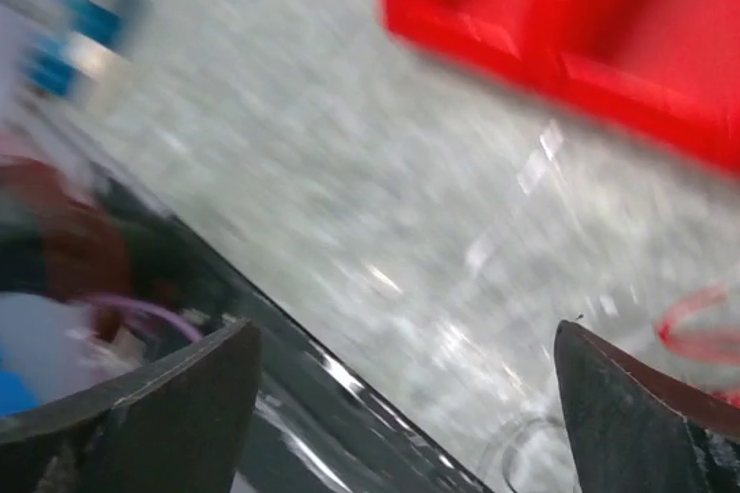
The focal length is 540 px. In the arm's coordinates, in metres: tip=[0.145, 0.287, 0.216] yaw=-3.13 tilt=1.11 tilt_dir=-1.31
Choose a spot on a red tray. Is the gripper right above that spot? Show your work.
Red tray: pixel (709, 48)
Where the gripper would land: (561, 348)
Error right in the picture ≈ 0.094 m
Error up in the picture ≈ 0.172 m
Picture right, in the arm's axes = (cos(yaw), sin(yaw)) = (cos(-3.13), sin(-3.13)) = (-1.000, -0.012)
Picture up, in the arm's axes = (-sin(yaw), cos(yaw)) = (0.012, -1.000)
Move = error right × picture right + error up × picture up = 0.094 × (-1.000, -0.012) + 0.172 × (0.012, -1.000) = (-0.092, -0.173) m
Goal = tip + move = (0.145, 0.287) + (-0.092, -0.173) = (0.053, 0.114) m
Distance to move = √((-0.092)² + (-0.173)²) = 0.196 m
Lined up (within 0.02 m)? 0.196 ≥ 0.02, so no
